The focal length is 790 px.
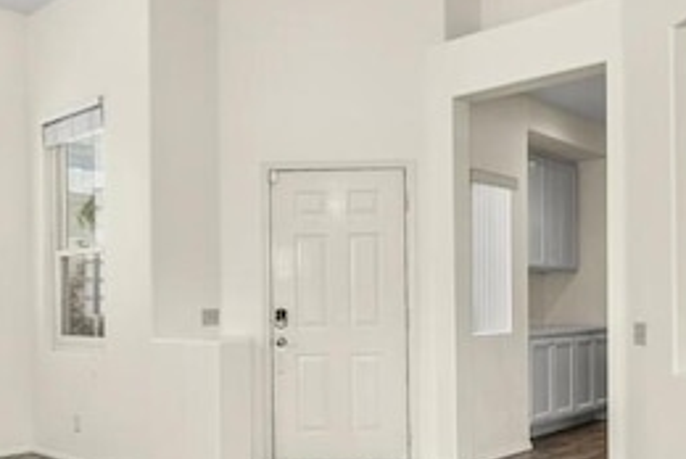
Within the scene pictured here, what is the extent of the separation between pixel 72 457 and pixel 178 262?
1694 millimetres

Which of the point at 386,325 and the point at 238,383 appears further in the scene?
the point at 386,325

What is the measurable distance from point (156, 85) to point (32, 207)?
1587 millimetres

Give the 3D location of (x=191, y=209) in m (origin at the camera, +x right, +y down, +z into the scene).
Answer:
(-1.03, -0.12, 5.22)

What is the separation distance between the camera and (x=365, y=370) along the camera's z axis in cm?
551

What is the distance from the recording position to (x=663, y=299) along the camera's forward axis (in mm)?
4497

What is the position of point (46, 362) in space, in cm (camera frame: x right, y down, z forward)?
(-225, 101, 561)

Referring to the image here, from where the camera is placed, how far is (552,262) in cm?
852

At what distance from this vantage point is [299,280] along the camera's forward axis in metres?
5.53

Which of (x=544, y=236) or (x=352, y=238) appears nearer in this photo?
(x=352, y=238)

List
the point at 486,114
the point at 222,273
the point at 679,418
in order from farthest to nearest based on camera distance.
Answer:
the point at 486,114
the point at 222,273
the point at 679,418

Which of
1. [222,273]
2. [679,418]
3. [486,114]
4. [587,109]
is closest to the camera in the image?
[679,418]

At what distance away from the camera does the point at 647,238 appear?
469 cm

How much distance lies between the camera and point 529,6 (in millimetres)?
5968

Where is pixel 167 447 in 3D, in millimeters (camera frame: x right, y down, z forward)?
(-1102, 1368, 4713)

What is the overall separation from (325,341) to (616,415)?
1.84m

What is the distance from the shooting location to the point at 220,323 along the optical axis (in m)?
5.38

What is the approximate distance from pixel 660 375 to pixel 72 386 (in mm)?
3732

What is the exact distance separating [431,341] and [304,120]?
5.77ft

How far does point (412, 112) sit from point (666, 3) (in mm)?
1653

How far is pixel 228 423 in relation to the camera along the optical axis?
4519mm

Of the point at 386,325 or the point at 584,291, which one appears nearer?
the point at 386,325

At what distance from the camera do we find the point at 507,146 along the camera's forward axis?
667 centimetres
